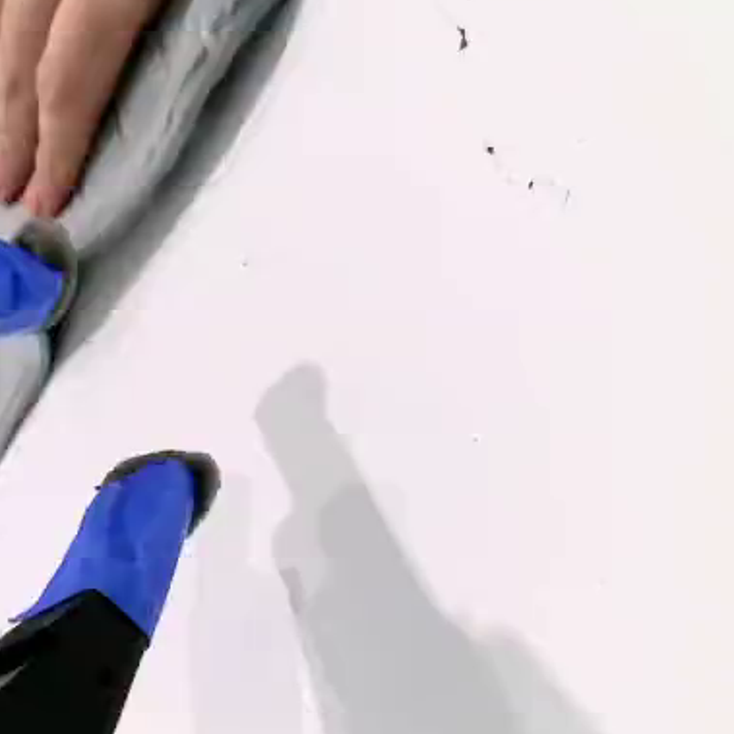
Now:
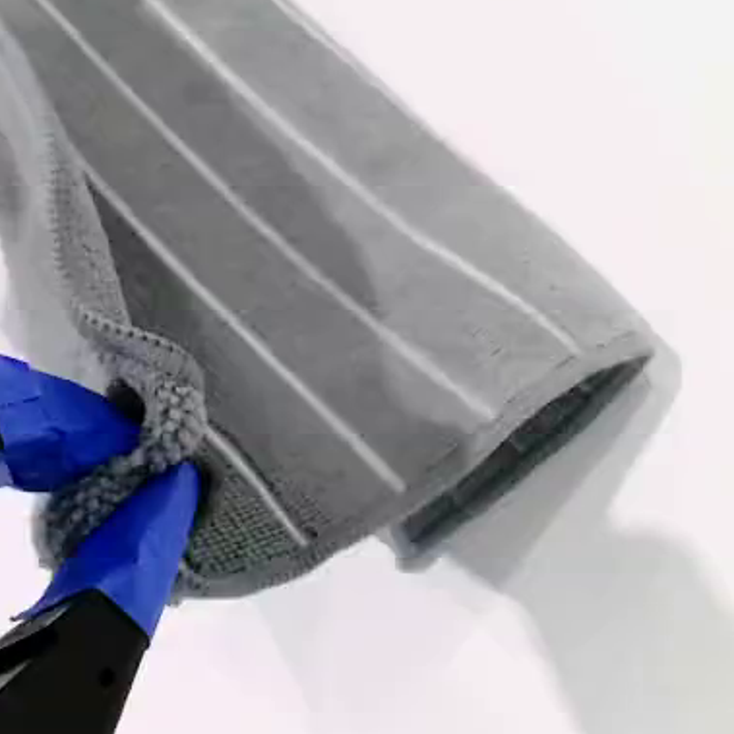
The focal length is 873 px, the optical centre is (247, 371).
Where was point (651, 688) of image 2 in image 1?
hidden
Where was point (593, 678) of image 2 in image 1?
hidden
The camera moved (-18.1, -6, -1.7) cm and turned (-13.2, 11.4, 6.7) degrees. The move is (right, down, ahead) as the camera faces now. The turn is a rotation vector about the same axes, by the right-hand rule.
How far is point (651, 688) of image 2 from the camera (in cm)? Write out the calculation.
Same point in image 1: hidden, so can't triangulate
Depth ≈ 22.5 cm
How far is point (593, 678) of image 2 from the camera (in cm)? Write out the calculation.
Same point in image 1: hidden, so can't triangulate
Depth ≈ 23.6 cm
